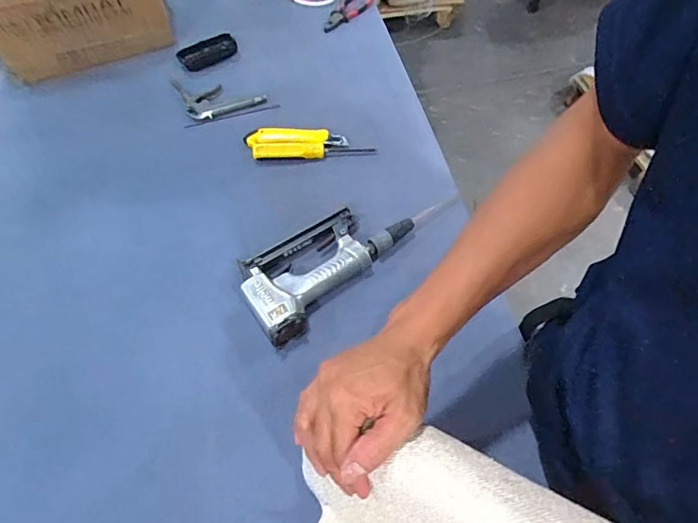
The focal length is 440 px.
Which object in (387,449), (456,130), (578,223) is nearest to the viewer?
(387,449)

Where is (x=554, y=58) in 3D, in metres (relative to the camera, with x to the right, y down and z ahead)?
(0.862, -0.850, 1.856)

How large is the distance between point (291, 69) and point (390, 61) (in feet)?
0.640

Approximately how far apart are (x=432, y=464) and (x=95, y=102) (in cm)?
79.4

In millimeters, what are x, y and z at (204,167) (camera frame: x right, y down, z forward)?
(-238, -154, 731)

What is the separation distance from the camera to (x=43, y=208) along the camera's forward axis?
0.694 metres

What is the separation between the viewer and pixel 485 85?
1.882 m

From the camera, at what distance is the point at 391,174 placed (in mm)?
733

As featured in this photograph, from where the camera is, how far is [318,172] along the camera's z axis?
2.319 feet

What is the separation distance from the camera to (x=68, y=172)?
0.717m

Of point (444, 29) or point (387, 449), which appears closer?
point (387, 449)

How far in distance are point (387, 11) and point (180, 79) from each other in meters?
1.395

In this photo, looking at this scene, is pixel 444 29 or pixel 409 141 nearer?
pixel 409 141

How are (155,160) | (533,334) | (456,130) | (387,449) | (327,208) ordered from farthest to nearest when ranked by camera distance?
1. (456,130)
2. (155,160)
3. (327,208)
4. (533,334)
5. (387,449)

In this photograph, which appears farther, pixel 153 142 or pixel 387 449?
pixel 153 142

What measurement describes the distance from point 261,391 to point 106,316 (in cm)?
25.2

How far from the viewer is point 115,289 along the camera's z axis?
2.057ft

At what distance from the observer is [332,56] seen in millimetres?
871

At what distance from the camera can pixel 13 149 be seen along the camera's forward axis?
779 mm

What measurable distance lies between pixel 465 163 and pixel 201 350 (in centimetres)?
135.4

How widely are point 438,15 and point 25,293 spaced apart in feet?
6.656

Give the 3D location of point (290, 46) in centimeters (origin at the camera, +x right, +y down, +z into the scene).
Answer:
(-11.5, -41.9, 86.2)

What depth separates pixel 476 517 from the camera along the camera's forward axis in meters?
0.291
